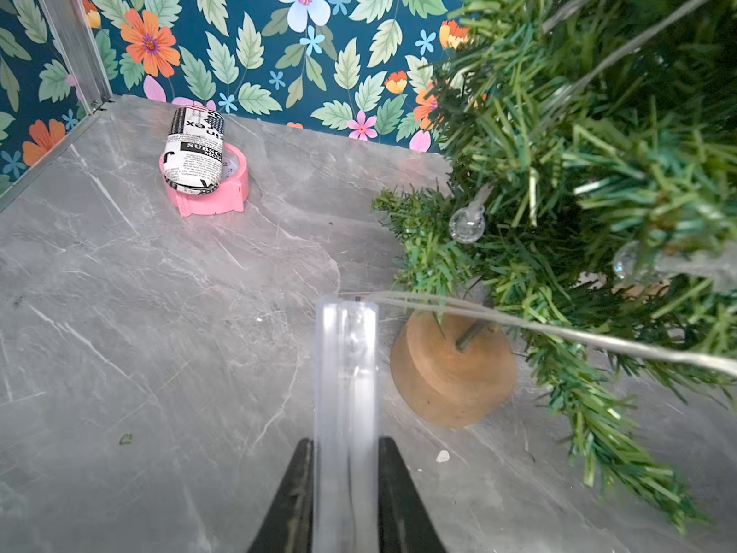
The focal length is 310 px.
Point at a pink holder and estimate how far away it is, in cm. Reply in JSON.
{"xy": [224, 200], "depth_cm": 39.2}
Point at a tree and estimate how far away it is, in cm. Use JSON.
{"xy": [626, 114], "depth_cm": 11.7}
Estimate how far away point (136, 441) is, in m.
0.24
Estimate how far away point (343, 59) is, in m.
0.53
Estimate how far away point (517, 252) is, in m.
0.15
